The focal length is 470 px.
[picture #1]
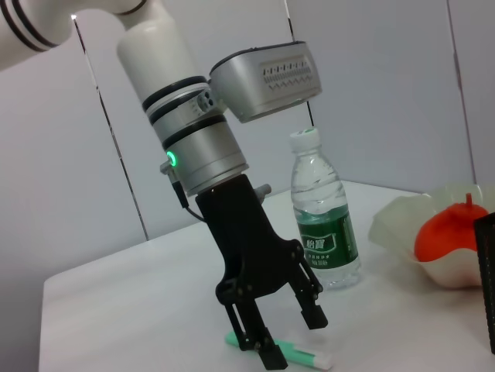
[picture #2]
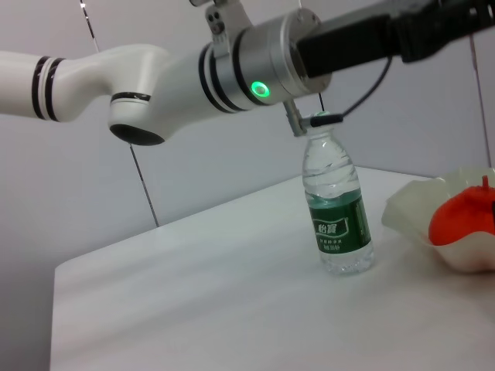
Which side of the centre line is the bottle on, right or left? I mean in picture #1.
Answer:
right
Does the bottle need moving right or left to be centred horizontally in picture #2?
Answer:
left
